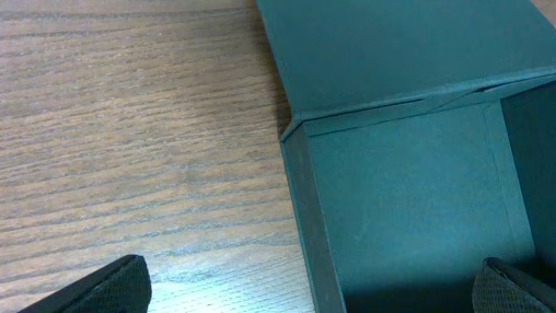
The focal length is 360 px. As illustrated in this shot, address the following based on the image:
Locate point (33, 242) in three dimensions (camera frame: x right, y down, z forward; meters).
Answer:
(-0.163, 0.058, 0.253)

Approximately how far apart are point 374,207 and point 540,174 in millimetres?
137

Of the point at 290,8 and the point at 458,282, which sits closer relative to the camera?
the point at 290,8

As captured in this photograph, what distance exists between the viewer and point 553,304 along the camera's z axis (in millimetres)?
63

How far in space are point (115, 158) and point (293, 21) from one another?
157mm

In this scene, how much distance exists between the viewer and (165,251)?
0.261m

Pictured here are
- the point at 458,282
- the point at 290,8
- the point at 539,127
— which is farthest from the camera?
the point at 458,282

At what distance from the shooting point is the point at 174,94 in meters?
0.269

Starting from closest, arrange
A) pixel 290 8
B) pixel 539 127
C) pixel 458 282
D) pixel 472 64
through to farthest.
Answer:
pixel 472 64
pixel 290 8
pixel 539 127
pixel 458 282

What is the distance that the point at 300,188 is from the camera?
0.794ft

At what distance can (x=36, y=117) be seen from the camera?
0.259 m

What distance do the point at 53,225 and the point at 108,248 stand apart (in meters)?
0.040

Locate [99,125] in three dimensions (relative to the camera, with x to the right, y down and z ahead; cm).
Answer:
(-12.6, -2.2, 26.2)

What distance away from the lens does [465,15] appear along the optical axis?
24.1 centimetres

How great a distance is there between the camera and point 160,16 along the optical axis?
27.2 cm

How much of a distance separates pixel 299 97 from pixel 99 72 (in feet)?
0.515

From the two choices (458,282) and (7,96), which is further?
(458,282)

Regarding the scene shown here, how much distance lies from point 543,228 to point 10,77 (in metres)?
0.420

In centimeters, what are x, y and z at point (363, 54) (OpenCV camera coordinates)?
(5.4, -6.5, 21.9)

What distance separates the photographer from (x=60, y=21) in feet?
0.868

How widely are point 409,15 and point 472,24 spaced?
45mm

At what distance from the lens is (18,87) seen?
10.19 inches
